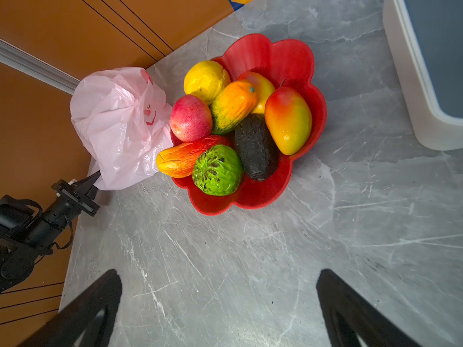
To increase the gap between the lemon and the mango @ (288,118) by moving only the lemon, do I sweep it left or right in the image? left
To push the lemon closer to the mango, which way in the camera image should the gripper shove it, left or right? right
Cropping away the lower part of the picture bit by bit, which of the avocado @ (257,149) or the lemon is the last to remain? the lemon
